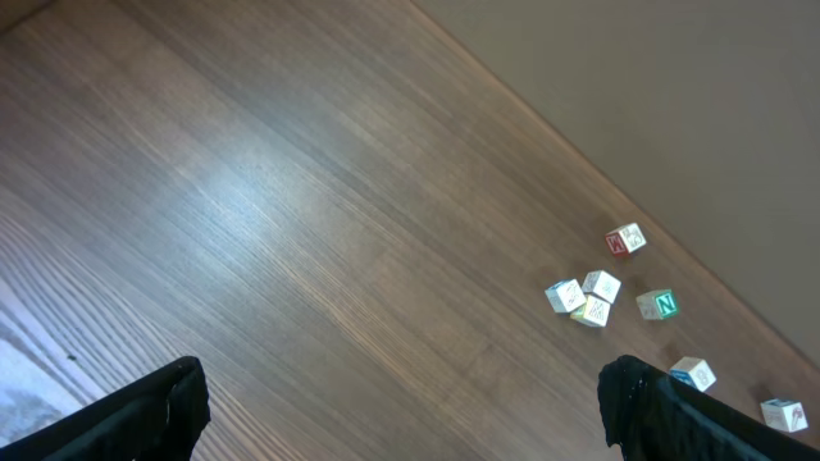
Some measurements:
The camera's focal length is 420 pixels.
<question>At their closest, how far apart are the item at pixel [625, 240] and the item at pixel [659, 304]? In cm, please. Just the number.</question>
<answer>5.5</answer>
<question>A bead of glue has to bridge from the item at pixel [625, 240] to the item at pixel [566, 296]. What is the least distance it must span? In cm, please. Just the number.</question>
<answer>8.4</answer>
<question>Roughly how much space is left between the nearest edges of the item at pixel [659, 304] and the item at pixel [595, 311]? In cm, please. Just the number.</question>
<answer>6.6</answer>
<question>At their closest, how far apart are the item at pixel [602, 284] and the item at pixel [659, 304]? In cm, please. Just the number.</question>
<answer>4.8</answer>
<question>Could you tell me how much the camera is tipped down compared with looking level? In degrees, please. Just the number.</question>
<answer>72</answer>
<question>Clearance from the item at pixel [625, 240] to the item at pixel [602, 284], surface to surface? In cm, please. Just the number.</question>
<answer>4.0</answer>
